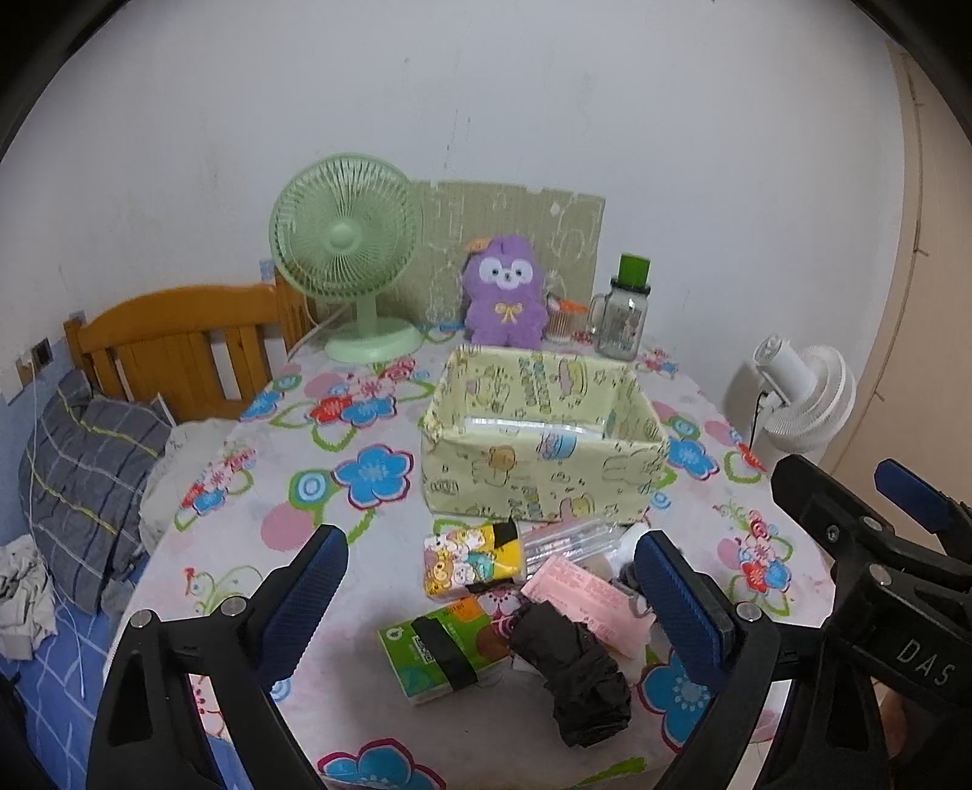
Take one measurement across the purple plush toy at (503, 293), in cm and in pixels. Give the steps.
Real span: about 12.3 cm
Opposite edges: (469, 295), (542, 291)
Span in pixels = sqrt((542 - 469)^2 + (295 - 291)^2) = 73 px
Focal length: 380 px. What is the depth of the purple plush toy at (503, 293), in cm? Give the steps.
Depth = focal length * real span / span in pixels = 380 * 12.3 / 73 = 64.0 cm
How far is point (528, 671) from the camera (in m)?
0.208
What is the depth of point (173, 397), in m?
0.724
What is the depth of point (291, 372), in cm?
53.2
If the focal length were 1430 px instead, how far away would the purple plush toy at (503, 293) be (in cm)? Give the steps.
Depth = focal length * real span / span in pixels = 1430 * 12.3 / 73 = 240.9 cm
